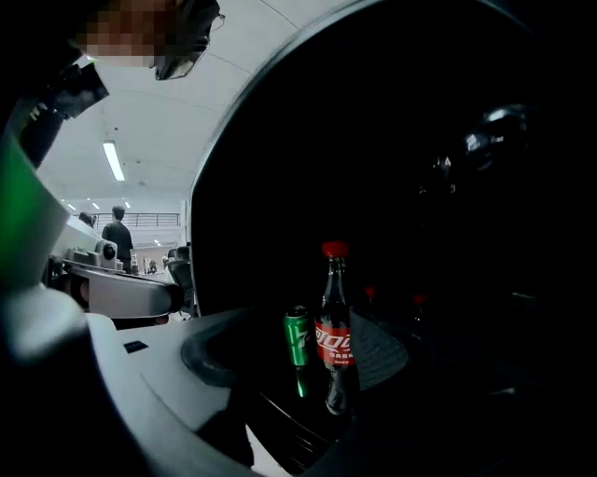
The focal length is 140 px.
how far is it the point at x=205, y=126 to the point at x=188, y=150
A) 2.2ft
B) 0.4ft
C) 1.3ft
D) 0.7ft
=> A
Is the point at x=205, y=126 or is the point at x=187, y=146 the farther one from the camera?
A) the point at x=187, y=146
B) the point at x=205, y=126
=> A
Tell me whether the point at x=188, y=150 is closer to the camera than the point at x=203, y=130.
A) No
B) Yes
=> A
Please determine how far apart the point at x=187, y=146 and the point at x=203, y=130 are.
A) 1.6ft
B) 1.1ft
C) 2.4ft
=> A
